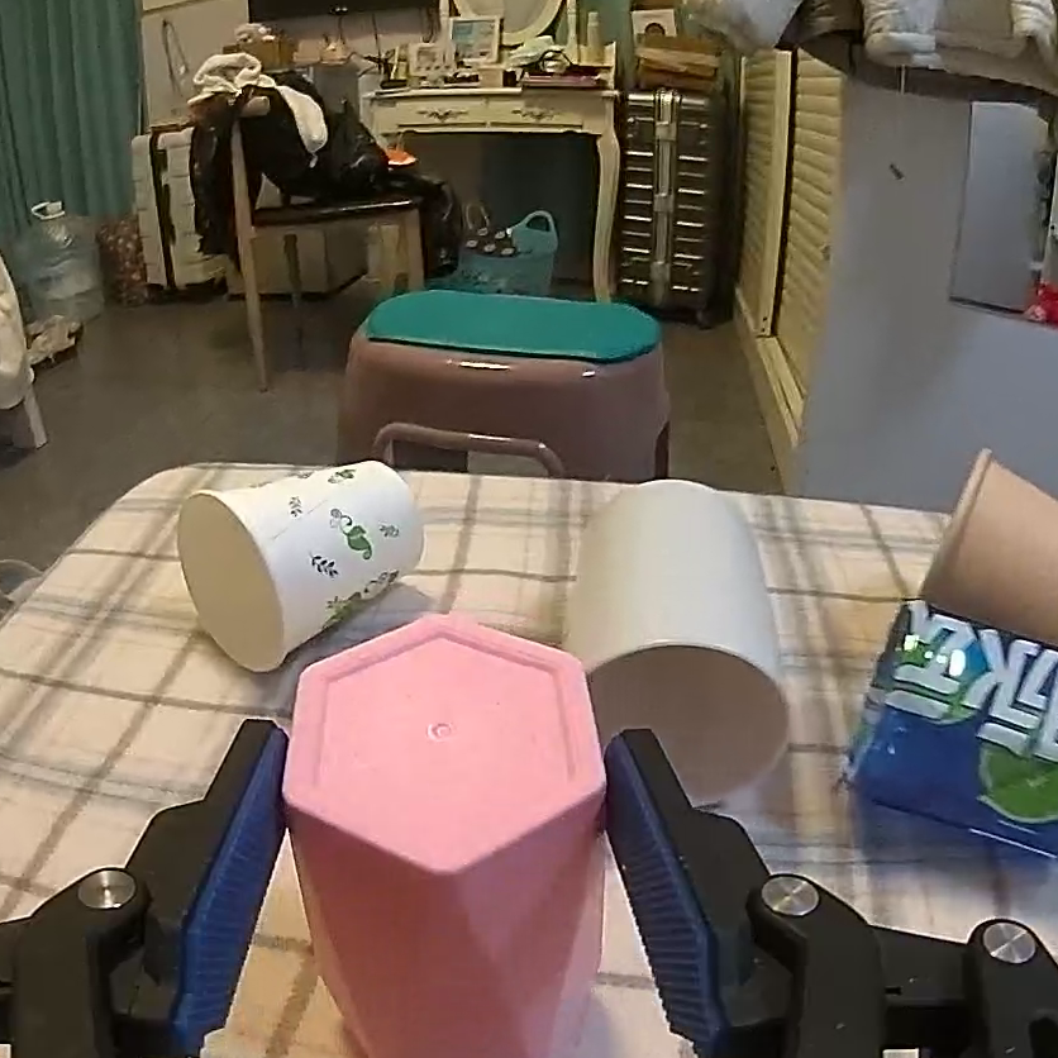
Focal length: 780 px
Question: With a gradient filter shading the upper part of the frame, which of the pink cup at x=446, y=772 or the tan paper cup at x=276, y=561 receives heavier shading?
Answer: The tan paper cup

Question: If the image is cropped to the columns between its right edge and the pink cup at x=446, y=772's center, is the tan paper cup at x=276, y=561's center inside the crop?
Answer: No

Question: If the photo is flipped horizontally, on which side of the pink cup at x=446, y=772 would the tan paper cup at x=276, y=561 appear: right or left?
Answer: Right

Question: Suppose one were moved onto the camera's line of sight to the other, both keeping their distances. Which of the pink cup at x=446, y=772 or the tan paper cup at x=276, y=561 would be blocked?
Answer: The tan paper cup

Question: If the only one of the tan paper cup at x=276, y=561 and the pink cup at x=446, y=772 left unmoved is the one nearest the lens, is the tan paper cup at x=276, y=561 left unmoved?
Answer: No

